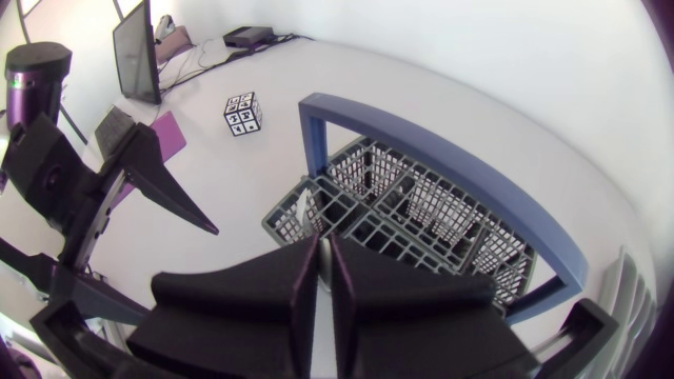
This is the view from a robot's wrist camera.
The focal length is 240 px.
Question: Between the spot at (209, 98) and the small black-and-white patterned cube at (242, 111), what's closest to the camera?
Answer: small black-and-white patterned cube at (242, 111)

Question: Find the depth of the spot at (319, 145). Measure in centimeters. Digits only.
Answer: 18.5

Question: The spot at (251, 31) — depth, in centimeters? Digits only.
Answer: 81.4

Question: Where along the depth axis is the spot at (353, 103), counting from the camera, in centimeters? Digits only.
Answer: 13.6

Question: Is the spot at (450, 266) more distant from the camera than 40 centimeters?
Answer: No.

